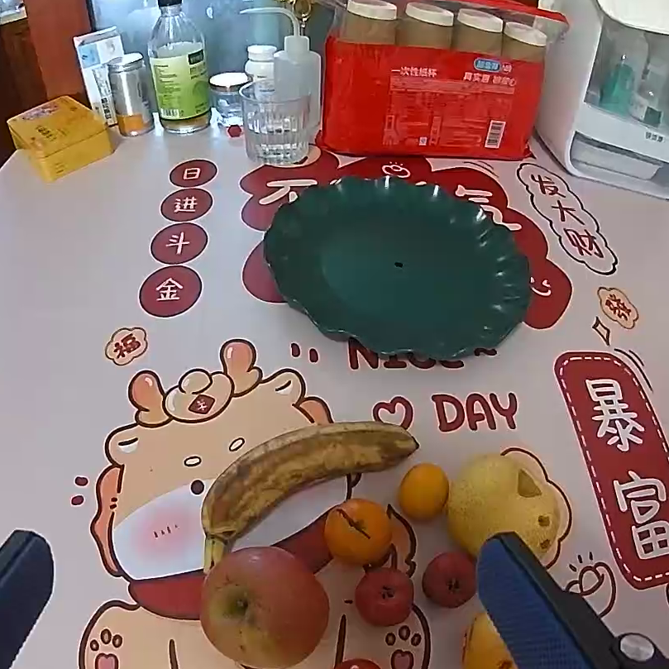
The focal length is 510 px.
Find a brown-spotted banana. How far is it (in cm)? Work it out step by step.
Location: (304, 470)
Opposite edges: (201, 519), (388, 423)
Apparent size = √((388 - 201)² + (519 - 423)²) = 210 px
Real size ≈ 13.1 cm
Distance from the camera = focal length · real size / apparent size = 510 · 13.1 / 210 = 31.8 cm
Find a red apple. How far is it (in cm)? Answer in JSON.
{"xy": [265, 608], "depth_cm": 22.9}
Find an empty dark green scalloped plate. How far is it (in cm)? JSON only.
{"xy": [399, 267], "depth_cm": 43.3}
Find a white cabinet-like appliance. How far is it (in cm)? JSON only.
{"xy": [635, 81], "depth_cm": 42.5}
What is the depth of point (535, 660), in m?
0.08
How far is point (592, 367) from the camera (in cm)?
37.3
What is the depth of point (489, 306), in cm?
39.4
